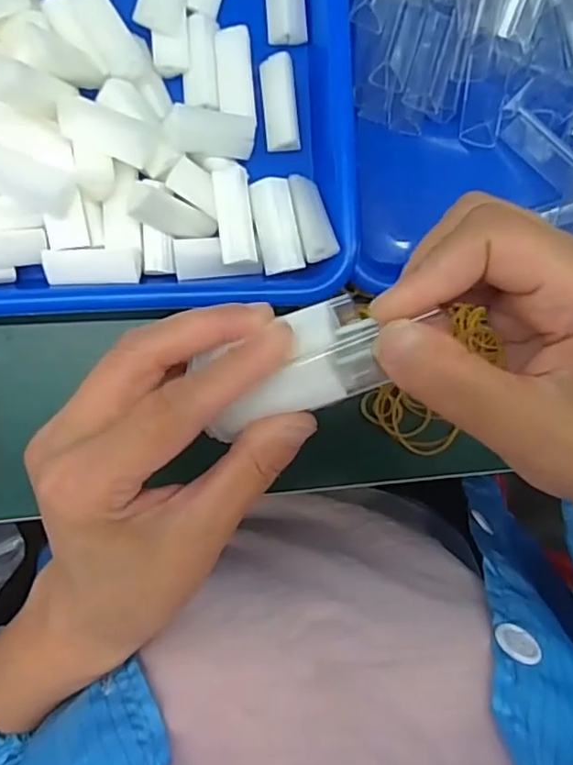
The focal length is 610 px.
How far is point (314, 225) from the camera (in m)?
0.307
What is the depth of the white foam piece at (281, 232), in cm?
31.1
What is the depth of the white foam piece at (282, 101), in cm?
32.2
